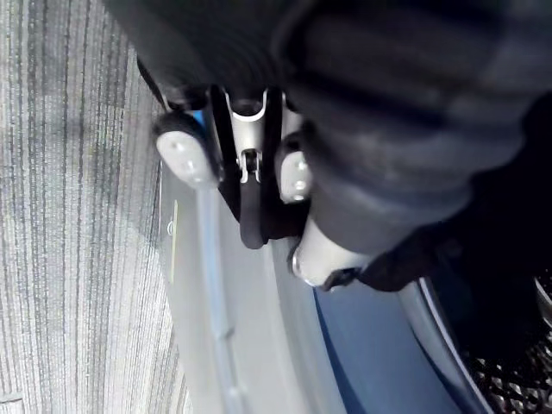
Estimate the camera's range to the spot at pixel <343, 307>. I need it in m.
Answer:
0.128 meters
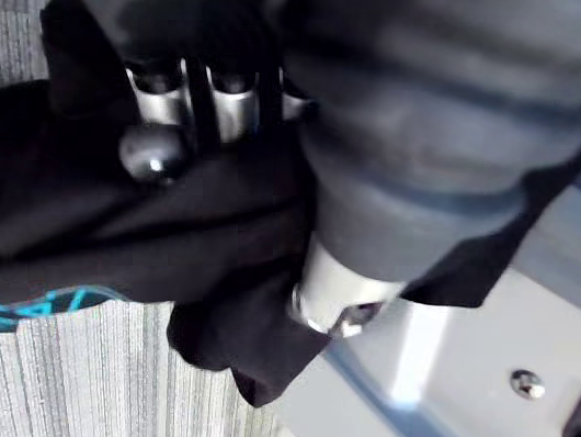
Estimate the camera's range to the spot at pixel <551, 82>. I need it in m.
Answer:
0.054 meters
